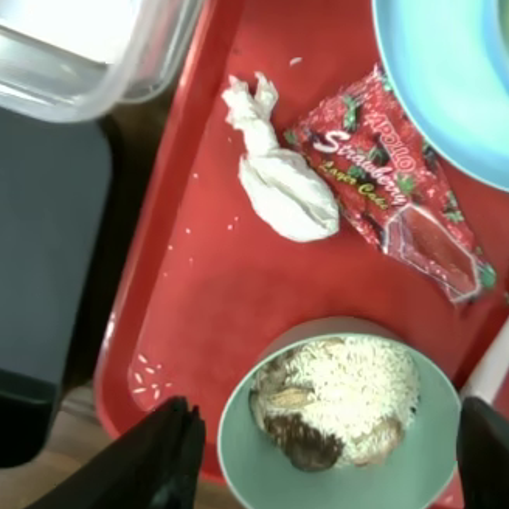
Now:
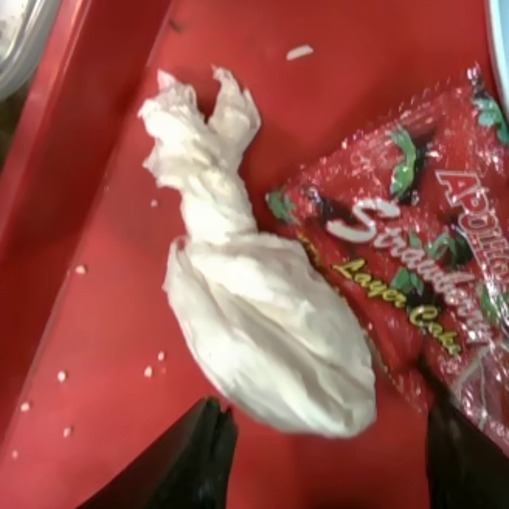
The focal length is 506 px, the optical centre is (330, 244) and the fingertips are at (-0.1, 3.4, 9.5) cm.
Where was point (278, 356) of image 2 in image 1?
[292, 202]
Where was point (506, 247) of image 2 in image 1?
[407, 152]
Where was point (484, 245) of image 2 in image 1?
[395, 152]
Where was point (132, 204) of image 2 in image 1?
[218, 140]
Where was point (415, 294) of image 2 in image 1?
[360, 178]
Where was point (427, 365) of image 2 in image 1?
[370, 215]
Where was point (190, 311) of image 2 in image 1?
[251, 184]
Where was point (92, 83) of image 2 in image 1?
[199, 84]
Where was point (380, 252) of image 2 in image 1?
[341, 157]
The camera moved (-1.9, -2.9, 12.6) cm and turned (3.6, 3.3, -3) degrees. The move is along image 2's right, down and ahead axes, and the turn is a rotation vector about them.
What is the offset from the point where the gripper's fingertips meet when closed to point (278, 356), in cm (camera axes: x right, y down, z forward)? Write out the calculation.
In image 1: (292, 202)
Lens distortion: small
Without the rotation = (292, 202) rotated by (-3.6, -3.3, 3) degrees = (264, 231)
Parallax in y = 231 - 356 = -125 px
Pixels from centre = 231 - 244 = -13 px
Depth = (focal length × move down - pixels from centre × move ahead) / parallax = (506 × (-2.9) - (-13) × 12.6) / (-125) = (-1467.4 - (-163.8)) / (-125) = -1303.6 / (-125) = 10.4 cm
Right of the camera = (x - centre x) × depth / focal length = (278 - 330) × 10.4 / 506 = -1.1 cm
Down from the camera = (y - centre y) × depth / focal length = (356 - 244) × 10.4 / 506 = 2.3 cm
From the fingertips = (right, down, depth) - fingertips = (-1.1, 2.3, 10.4) - (-0.1, 3.4, 9.5) = (-1.0, -1.1, 0.9) cm
Between the fingers? maybe
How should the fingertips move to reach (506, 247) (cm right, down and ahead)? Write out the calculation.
In image 1: (407, 152)
Lens distortion: small
Without the rotation = (407, 152) rotated by (-3.6, -3.3, 3) degrees = (381, 188)
Parallax in x = 381 - 506 = -125 px
Pixels from centre = 381 - 330 = 51 px
Depth = (focal length × move right - pixels from centre × move ahead) / parallax = (506 × (-1.9) - 51 × 12.6) / (-125) = (-961.4 - 642.6) / (-125) = -1604 / (-125) = 12.8 cm
Right of the camera = (x - centre x) × depth / focal length = (506 - 330) × 12.8 / 506 = 4.5 cm
Down from the camera = (y - centre y) × depth / focal length = (247 - 244) × 12.8 / 506 = 0.1 cm
From the fingertips = (right, down, depth) - fingertips = (4.5, 0.1, 12.8) - (-0.1, 3.4, 9.5) = (4.6, -3.3, 3.3) cm
Between the fingers? no
